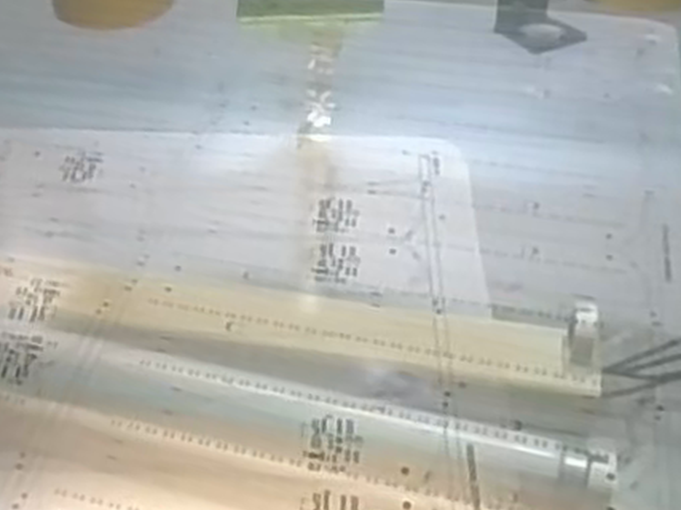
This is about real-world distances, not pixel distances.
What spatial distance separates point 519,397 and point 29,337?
0.189 m

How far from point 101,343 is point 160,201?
3.75 inches

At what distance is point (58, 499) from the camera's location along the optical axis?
33.5cm

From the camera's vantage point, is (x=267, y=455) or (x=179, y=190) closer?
(x=267, y=455)

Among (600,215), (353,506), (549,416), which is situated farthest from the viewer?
(600,215)

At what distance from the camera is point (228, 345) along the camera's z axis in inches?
15.60

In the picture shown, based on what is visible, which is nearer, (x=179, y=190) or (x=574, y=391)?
(x=574, y=391)

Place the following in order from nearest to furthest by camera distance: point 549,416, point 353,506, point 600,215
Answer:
point 353,506
point 549,416
point 600,215

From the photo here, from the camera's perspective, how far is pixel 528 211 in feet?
1.548

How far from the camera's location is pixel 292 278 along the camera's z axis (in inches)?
16.91

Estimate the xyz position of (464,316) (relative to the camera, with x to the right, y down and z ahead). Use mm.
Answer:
(48, 24, 415)

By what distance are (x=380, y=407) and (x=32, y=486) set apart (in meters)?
0.128

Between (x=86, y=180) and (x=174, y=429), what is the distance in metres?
0.164

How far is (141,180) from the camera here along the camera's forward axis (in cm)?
47.6

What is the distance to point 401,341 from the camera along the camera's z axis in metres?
0.403

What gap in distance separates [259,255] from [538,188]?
0.135 m

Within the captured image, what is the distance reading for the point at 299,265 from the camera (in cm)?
43.5

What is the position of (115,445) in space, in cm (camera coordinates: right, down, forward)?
(-8.0, 6.8, 35.3)

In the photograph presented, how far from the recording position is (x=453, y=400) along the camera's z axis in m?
0.380

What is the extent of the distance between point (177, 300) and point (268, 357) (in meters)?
0.049

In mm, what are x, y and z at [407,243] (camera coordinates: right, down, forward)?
(28, -5, 448)

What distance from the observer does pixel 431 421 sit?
1.222 feet

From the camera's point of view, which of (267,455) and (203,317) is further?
(203,317)
